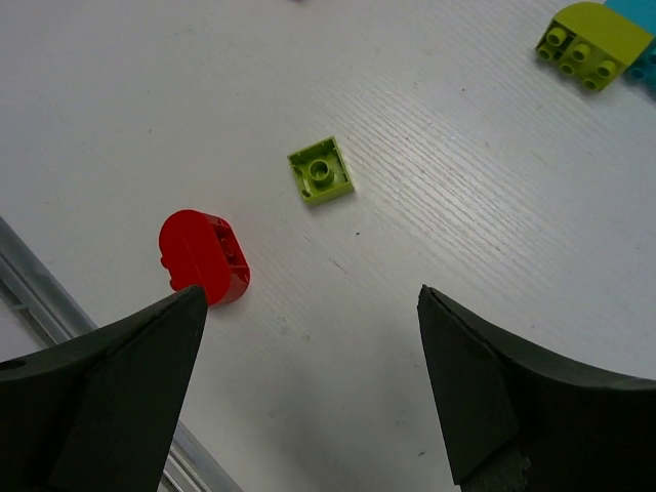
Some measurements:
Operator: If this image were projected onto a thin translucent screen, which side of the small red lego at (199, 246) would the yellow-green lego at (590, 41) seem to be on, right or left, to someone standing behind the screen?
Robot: left
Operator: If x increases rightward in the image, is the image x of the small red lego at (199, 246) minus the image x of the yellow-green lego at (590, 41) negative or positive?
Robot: negative
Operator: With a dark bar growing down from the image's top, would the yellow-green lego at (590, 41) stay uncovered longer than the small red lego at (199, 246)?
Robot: no
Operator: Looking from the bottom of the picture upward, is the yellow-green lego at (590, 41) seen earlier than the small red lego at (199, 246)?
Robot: no
